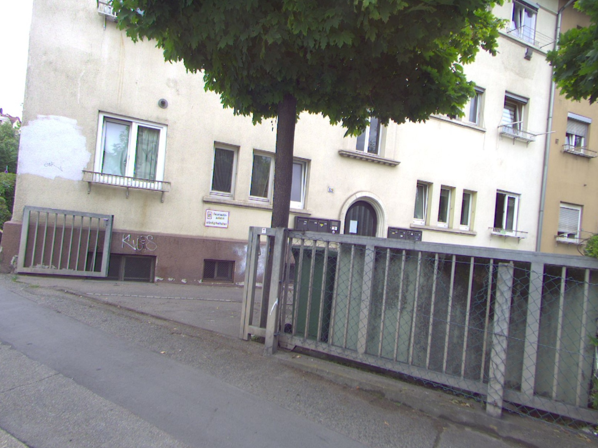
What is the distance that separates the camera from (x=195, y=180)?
785 centimetres

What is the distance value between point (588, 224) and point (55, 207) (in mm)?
15763

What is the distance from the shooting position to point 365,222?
1112 centimetres

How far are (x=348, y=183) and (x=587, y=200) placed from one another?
31.6 ft

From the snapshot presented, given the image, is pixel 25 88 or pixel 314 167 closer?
pixel 25 88

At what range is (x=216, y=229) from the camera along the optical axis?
8047 mm

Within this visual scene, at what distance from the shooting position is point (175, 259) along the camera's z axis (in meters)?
7.59

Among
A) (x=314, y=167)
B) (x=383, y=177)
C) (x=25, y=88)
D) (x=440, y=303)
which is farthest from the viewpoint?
(x=383, y=177)

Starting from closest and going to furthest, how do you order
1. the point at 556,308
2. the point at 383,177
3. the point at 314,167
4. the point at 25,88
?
the point at 556,308
the point at 25,88
the point at 314,167
the point at 383,177

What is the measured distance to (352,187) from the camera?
9.41m

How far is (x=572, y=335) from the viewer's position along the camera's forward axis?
108 inches

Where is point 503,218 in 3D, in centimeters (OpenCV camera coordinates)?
(642, -16, 1186)

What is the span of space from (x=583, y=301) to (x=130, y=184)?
7126mm

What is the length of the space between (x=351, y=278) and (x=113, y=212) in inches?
216

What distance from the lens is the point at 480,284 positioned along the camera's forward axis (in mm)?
3105

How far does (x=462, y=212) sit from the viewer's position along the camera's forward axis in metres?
10.9

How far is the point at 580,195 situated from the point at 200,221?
42.2ft

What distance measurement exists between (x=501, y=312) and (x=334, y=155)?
677 centimetres

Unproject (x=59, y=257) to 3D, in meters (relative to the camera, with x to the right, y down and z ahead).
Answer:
(-4.23, 0.58, 6.76)

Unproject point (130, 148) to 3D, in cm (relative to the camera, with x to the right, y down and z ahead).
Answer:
(-325, -140, 741)

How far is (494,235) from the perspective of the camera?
449 inches

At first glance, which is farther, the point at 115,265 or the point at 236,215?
the point at 236,215

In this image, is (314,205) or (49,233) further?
(314,205)
